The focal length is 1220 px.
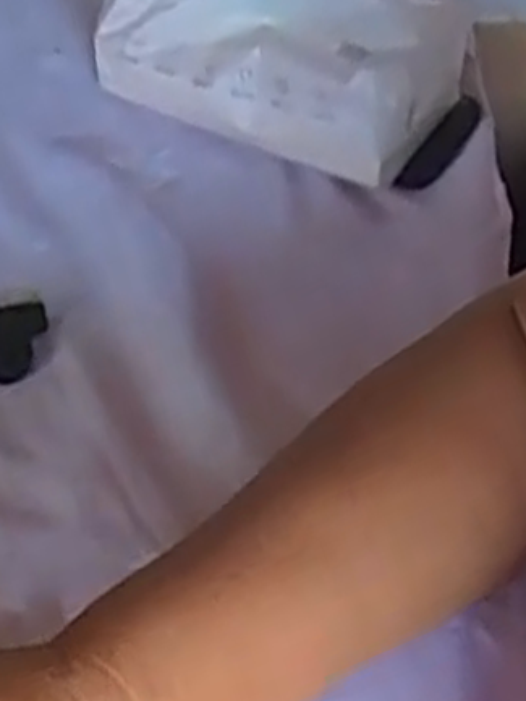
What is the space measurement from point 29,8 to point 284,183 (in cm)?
20.1

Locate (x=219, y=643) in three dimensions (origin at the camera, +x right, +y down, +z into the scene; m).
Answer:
(-0.012, 0.082, 0.339)

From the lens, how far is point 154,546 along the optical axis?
1.491ft

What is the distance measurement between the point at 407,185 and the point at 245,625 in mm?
300

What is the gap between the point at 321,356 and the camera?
1.725 feet

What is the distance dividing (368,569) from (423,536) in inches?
0.86

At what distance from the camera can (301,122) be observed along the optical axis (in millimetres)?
569

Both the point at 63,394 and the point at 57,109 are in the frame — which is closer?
the point at 63,394

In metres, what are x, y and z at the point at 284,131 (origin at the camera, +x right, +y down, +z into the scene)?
(0.010, -0.102, 0.577)

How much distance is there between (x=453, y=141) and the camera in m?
0.620

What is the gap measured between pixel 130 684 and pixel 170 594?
28 mm

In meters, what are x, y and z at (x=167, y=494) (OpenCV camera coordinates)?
(-0.037, 0.056, 0.470)

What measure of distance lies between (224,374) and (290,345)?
0.033 meters

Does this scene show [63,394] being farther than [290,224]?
No

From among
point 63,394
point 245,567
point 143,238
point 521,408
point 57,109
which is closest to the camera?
point 245,567

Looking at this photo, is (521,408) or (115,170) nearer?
(521,408)

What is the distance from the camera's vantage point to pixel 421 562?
380 millimetres

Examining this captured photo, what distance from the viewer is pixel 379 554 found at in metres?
0.372

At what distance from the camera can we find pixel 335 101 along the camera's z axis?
1.795 ft

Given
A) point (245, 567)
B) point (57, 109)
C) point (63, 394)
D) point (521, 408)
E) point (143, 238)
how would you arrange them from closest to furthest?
point (245, 567) < point (521, 408) < point (63, 394) < point (143, 238) < point (57, 109)

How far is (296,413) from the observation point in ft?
1.655

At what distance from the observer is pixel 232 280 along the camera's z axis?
544 mm

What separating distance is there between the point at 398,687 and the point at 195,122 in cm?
29.9
